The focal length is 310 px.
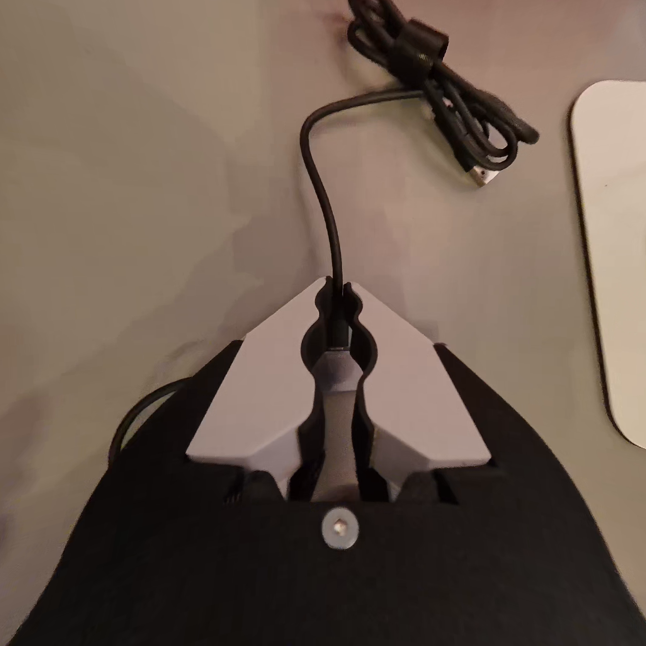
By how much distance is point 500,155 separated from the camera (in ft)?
0.53

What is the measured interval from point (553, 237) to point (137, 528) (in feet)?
0.75

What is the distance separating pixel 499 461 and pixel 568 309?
16.4cm

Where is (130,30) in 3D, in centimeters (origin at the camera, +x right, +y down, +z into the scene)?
(-9.9, -15.2, 16.2)

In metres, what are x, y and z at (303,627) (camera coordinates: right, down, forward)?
(-0.002, 0.039, 0.041)

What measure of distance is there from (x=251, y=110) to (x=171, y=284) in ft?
0.33

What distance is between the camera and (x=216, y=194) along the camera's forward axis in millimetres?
163

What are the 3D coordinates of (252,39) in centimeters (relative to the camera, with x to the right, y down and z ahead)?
(-3.8, -15.5, 16.8)

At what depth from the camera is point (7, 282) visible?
6.03 inches

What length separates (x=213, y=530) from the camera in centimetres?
5.1

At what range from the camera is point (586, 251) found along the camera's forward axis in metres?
0.18

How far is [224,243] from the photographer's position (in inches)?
6.41

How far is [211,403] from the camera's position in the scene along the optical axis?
7.7cm

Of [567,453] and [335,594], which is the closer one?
[335,594]

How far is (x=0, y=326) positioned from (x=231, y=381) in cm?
14.3

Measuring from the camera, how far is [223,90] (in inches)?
6.51

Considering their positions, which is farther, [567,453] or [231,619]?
[567,453]

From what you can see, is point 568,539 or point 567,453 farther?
point 567,453

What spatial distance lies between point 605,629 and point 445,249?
0.16 metres

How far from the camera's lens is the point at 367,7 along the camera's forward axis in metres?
0.15

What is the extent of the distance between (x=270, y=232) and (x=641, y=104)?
0.815ft
